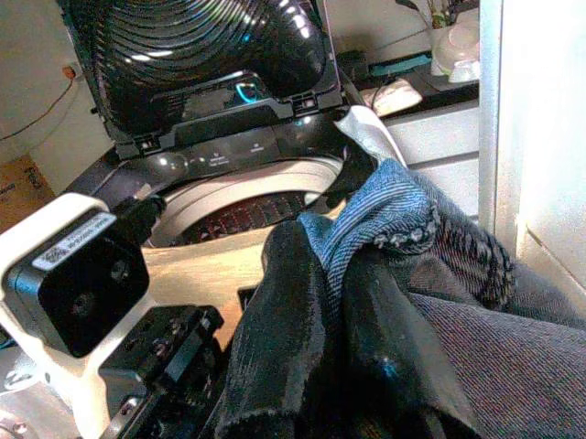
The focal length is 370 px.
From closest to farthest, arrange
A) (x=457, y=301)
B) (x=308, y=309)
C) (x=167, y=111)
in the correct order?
(x=308, y=309) < (x=457, y=301) < (x=167, y=111)

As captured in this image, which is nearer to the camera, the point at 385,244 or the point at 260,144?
the point at 385,244

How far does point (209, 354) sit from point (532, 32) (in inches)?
10.41

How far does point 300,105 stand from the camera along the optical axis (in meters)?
0.711

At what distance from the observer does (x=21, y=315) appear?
0.117 meters

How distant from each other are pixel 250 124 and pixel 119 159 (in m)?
0.293

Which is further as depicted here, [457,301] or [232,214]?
[232,214]

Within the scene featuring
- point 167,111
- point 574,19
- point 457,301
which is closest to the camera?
point 457,301

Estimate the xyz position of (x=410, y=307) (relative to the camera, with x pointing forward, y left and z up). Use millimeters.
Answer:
(66, -22, -17)

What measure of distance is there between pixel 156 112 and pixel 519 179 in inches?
25.95

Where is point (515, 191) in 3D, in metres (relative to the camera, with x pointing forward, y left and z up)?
(0.294, -0.181, 0.019)

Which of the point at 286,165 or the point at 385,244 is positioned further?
the point at 286,165

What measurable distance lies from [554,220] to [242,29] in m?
0.566

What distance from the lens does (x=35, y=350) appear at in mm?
128

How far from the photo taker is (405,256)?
80mm

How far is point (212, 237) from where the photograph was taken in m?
0.844

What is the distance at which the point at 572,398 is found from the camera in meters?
0.080

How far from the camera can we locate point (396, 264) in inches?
3.13

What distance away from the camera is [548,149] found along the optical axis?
24.4 centimetres

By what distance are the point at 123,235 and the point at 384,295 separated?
103 millimetres

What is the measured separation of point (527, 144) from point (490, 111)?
41 mm

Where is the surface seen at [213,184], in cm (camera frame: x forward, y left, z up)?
(86.0, 18.1, 7.1)

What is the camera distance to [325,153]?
2.431 feet
